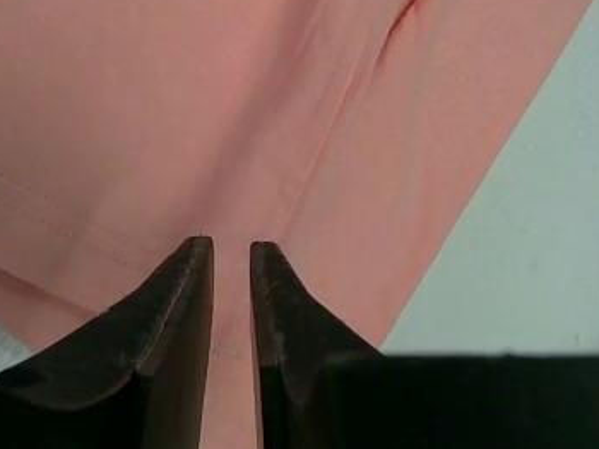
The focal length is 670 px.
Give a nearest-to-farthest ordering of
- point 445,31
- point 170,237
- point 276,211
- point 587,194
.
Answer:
point 170,237
point 276,211
point 445,31
point 587,194

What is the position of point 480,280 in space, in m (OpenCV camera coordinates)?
(0.078, 0.024, 0.300)

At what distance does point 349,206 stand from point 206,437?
0.097 meters

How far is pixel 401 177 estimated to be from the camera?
0.871ft

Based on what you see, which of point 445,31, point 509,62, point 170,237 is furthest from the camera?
point 509,62

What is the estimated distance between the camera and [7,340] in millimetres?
194

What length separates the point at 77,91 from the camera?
19.2cm

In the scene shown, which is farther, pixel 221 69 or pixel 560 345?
pixel 560 345

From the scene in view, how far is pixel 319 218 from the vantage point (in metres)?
0.247

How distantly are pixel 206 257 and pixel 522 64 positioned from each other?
20.6cm

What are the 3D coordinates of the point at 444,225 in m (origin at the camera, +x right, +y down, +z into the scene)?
(0.059, 0.000, 0.282)

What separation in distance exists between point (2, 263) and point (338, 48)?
13.5cm

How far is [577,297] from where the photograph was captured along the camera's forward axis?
13.39 inches

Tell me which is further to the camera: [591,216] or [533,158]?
[591,216]

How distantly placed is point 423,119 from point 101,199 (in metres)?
0.133

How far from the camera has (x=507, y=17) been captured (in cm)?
28.5

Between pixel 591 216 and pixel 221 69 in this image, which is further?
pixel 591 216

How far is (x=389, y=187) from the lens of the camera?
263 millimetres

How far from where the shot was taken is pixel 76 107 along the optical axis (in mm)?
193

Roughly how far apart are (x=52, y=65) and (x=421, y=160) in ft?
0.484

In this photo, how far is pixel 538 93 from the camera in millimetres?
303

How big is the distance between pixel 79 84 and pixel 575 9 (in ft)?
0.762

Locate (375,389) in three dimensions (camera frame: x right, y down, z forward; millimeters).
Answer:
(4, 8, 34)
